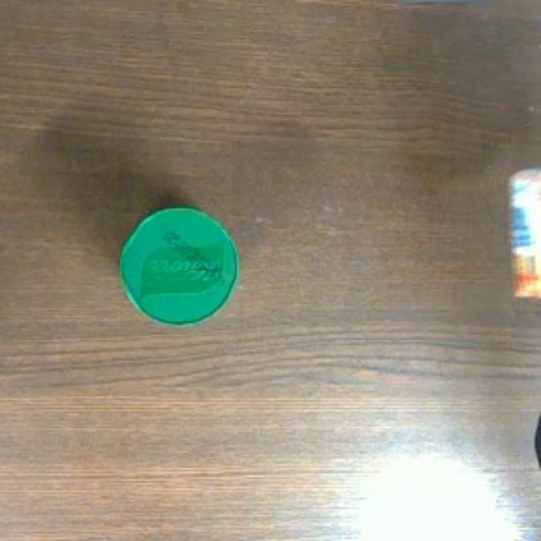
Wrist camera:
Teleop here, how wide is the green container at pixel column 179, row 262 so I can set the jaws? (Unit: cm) 6.4 centimeters
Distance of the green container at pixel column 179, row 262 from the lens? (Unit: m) 0.340 meters
